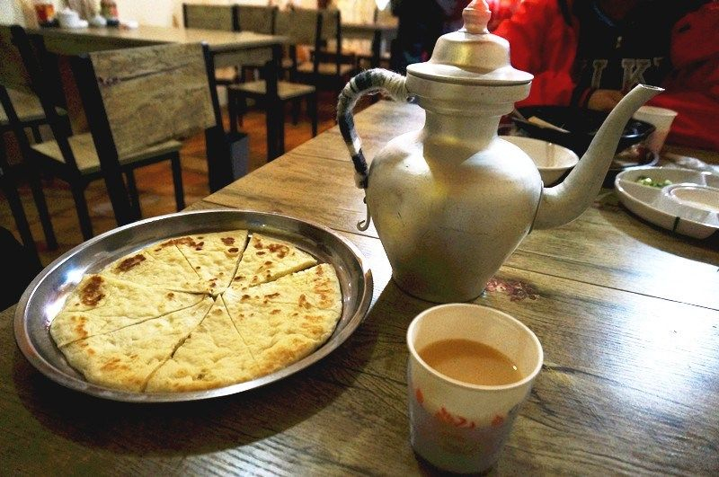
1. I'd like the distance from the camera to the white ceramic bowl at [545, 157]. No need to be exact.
722 mm
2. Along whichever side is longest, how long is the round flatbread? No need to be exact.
241 mm
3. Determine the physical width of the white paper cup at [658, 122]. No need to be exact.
72 mm
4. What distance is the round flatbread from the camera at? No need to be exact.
470 mm
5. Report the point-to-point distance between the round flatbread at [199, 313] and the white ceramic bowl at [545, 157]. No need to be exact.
482 mm
